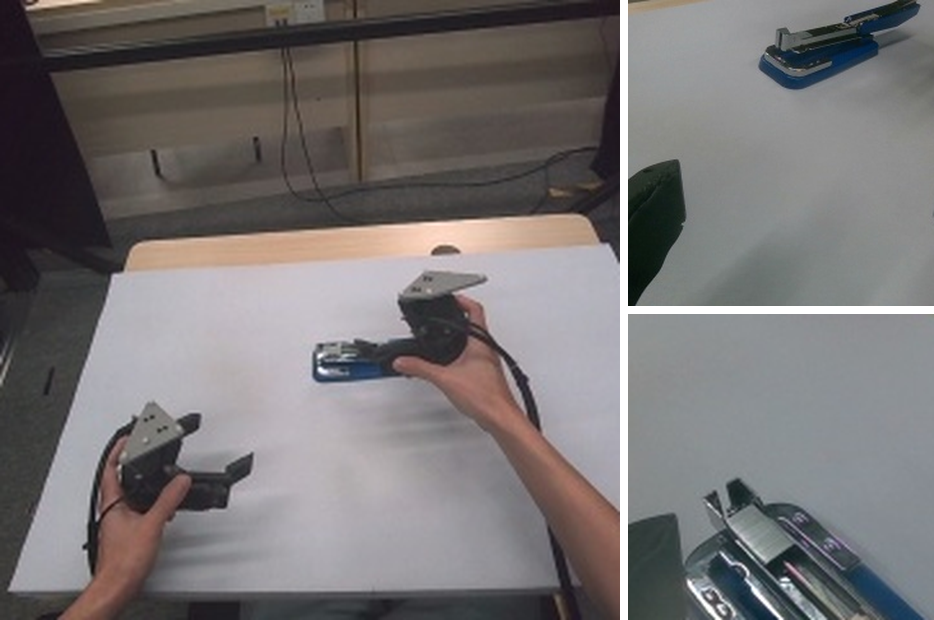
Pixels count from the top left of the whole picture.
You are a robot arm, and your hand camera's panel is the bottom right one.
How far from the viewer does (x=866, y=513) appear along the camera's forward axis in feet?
0.685

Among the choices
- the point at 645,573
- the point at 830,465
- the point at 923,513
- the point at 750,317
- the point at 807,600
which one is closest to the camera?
the point at 645,573

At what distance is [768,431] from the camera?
0.259 metres

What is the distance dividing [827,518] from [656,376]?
0.503 ft

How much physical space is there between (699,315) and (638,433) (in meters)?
0.127

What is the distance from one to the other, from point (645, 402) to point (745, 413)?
0.060 metres

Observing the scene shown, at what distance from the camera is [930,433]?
240 mm

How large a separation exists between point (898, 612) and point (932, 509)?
60 mm

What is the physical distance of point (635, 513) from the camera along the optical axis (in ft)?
0.747

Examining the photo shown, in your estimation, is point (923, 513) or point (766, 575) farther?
point (923, 513)

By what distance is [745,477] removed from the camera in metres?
0.236

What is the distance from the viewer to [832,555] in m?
0.175

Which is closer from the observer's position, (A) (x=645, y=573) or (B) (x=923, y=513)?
(A) (x=645, y=573)

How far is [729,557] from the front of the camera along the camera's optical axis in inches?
6.78

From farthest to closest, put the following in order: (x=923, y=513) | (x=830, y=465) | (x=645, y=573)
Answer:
(x=830, y=465) > (x=923, y=513) > (x=645, y=573)

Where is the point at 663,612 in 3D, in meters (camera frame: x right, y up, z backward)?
(-0.020, -0.025, -0.086)

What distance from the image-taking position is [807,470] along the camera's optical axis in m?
0.233

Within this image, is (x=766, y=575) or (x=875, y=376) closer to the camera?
(x=766, y=575)

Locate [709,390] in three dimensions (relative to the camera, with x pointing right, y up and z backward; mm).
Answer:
(-39, 42, -291)

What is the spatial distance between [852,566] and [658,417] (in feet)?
0.499

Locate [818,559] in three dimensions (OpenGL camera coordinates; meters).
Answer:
(0.012, -0.030, -0.157)

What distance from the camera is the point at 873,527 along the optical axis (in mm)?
203

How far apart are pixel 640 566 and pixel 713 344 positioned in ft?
0.878
